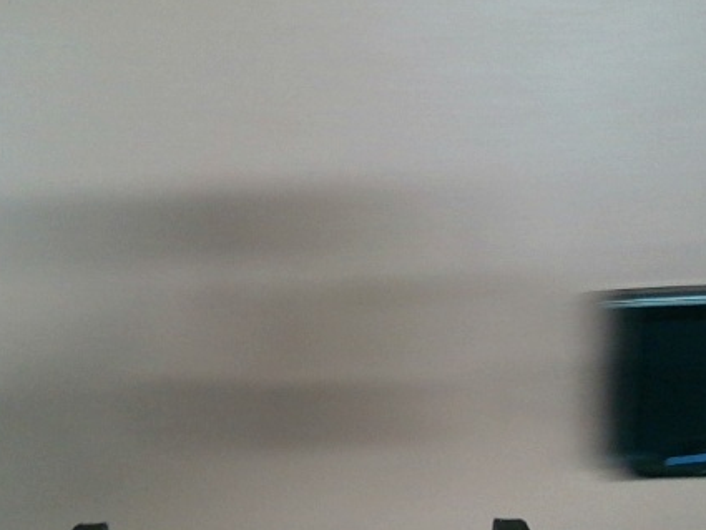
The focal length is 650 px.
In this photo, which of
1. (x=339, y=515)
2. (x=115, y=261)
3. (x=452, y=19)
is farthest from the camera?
(x=339, y=515)

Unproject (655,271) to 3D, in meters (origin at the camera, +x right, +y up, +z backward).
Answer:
(0.124, -0.003, -0.265)

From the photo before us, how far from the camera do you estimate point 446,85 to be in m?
0.25

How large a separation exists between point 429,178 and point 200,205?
94mm

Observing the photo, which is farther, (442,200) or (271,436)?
(271,436)

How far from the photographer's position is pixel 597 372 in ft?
0.90

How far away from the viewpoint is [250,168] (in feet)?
0.86

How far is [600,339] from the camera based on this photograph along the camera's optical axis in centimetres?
27.2

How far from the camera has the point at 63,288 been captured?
0.27 meters

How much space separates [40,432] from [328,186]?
0.564 feet

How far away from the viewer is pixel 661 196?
0.26 meters

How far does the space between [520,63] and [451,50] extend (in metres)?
0.03

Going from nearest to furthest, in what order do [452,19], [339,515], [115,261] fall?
1. [452,19]
2. [115,261]
3. [339,515]

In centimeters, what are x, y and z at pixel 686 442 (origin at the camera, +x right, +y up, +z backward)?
(14.6, -7.8, -27.9)

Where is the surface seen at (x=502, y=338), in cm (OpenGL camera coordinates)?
(6.3, -3.1, -27.3)

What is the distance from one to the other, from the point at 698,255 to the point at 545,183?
70mm

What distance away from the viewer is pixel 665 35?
0.813 ft

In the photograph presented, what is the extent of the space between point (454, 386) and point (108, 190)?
6.57 inches

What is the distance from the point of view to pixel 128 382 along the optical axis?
0.28 m

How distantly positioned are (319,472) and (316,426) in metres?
0.02

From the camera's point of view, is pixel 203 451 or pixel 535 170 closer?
pixel 535 170

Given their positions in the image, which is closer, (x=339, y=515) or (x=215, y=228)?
(x=215, y=228)

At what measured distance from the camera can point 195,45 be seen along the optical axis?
0.25 metres
